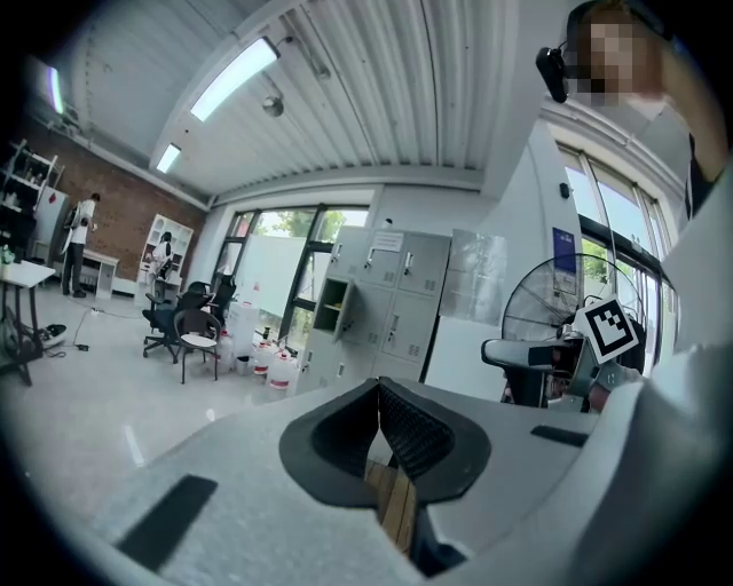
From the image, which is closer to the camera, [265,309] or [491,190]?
[491,190]

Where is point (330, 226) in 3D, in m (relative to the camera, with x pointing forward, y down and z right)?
(2.417, -0.988, -0.614)

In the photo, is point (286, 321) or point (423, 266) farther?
point (286, 321)

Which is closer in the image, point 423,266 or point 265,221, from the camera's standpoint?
point 423,266

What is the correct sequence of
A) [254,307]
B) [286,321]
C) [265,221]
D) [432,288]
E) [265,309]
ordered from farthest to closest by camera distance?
[265,221] > [265,309] > [286,321] > [254,307] > [432,288]

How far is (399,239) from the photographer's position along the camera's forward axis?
1.241 m

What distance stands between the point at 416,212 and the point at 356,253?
0.893 meters

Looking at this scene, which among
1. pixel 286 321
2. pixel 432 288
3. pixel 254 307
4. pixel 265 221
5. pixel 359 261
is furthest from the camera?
pixel 265 221

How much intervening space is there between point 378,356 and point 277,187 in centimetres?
288.3

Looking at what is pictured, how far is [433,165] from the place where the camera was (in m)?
1.614

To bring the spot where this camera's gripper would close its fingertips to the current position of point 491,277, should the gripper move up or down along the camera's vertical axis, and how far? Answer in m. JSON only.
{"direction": "up", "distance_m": 0.163}

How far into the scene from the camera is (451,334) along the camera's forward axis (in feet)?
3.395

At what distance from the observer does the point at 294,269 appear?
2463 mm

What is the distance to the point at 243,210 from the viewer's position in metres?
3.142

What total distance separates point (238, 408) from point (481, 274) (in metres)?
2.334

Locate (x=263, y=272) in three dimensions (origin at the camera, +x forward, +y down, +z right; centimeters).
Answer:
(267.6, -34.4, -185.0)

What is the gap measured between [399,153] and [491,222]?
4.061 feet

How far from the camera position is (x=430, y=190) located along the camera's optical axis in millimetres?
1711

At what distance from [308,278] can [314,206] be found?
1193mm

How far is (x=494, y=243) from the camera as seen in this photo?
3.607 feet

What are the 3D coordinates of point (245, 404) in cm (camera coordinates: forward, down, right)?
(127.3, 107.3, -121.3)

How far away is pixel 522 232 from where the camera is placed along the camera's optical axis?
135.6 cm

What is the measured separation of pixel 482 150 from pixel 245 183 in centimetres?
380.9

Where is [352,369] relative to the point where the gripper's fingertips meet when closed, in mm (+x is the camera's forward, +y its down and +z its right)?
(1067, 493, -151)

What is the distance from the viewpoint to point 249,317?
6.337 feet

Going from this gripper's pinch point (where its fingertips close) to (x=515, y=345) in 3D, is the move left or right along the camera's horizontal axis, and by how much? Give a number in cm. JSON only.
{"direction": "right", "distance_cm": 14.1}

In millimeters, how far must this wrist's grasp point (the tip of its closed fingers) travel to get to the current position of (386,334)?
1071
